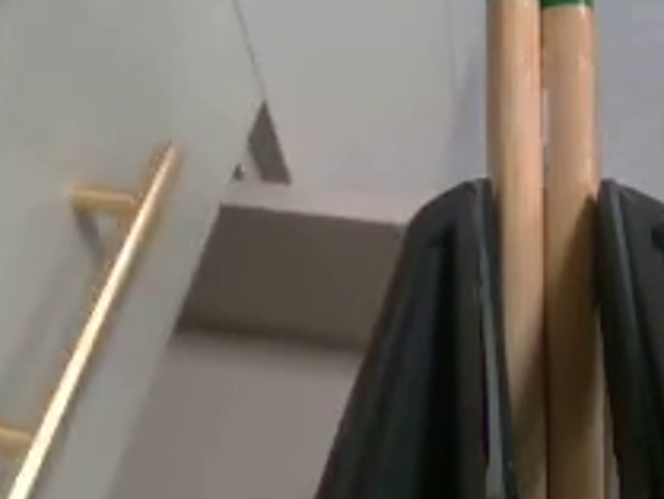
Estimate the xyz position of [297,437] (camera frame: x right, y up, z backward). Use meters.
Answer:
(-0.015, -0.091, -0.506)

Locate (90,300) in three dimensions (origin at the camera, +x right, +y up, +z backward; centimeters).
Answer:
(-6.7, -1.5, -30.3)

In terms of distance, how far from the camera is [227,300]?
561 mm

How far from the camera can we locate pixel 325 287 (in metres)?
0.538

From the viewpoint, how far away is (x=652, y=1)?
1082mm

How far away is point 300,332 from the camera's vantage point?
0.547m

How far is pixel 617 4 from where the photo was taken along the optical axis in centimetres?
109.1

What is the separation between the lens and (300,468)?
0.496m

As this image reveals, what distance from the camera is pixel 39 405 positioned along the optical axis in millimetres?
285

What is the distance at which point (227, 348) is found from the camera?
1.790 ft

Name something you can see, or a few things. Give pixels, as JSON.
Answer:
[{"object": "gold drawer handle", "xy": [61, 376]}]
